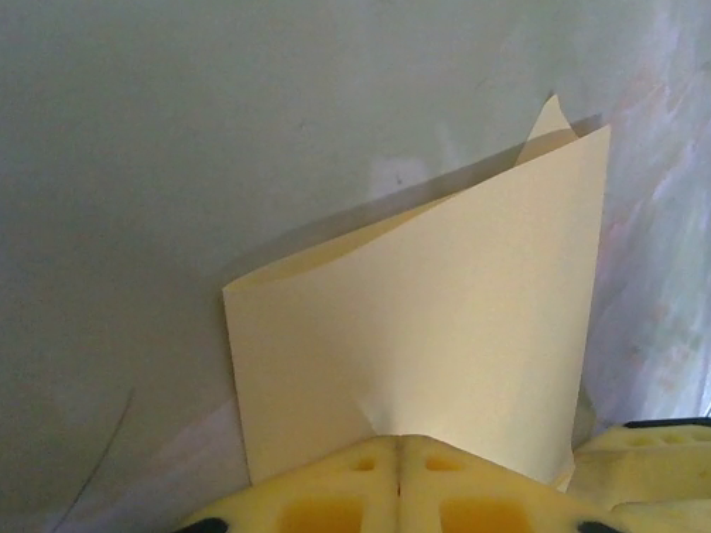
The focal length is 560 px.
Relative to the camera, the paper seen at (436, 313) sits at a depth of 92 mm.
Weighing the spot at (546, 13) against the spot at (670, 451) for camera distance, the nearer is the spot at (546, 13).
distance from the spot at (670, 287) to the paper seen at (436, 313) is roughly 164 mm
